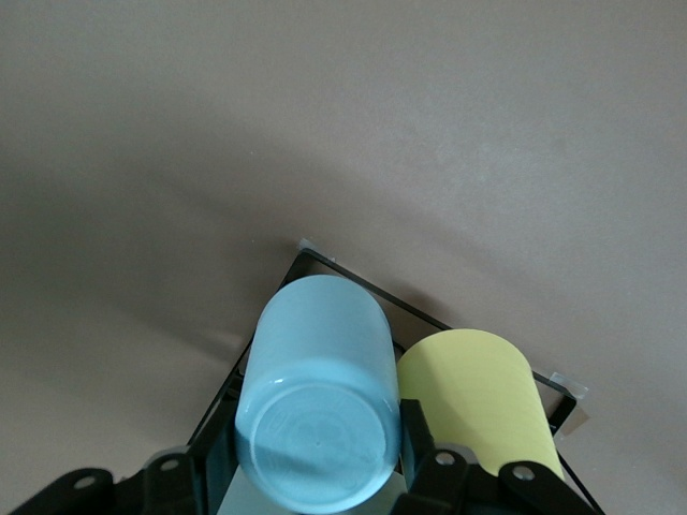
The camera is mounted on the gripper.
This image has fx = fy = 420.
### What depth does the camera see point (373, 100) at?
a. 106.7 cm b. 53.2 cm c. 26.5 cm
c

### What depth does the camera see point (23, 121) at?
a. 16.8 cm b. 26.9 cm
b

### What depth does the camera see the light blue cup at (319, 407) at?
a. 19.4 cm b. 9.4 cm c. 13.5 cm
c

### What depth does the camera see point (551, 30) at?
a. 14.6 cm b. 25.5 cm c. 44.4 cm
b

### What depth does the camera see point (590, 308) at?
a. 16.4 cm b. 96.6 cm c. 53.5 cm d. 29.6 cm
d

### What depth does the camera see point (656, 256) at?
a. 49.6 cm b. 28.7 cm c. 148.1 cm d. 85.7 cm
b

